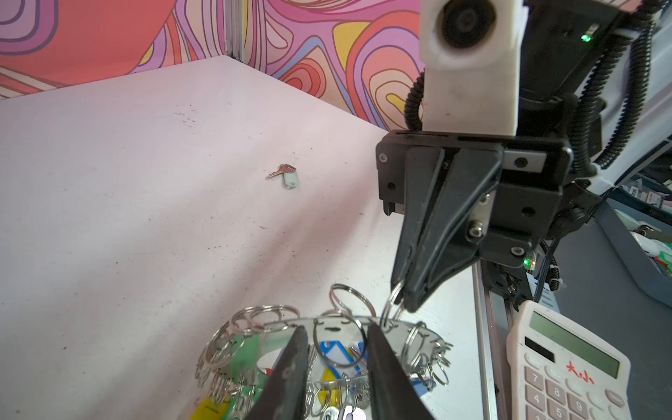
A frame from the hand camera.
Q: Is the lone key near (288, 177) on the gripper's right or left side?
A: Left.
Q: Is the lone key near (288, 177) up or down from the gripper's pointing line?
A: Down.
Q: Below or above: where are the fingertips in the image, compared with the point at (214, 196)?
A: Below.
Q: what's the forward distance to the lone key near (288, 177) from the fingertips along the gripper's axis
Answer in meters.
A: 0.297 m.
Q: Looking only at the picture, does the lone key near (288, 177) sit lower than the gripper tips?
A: No.
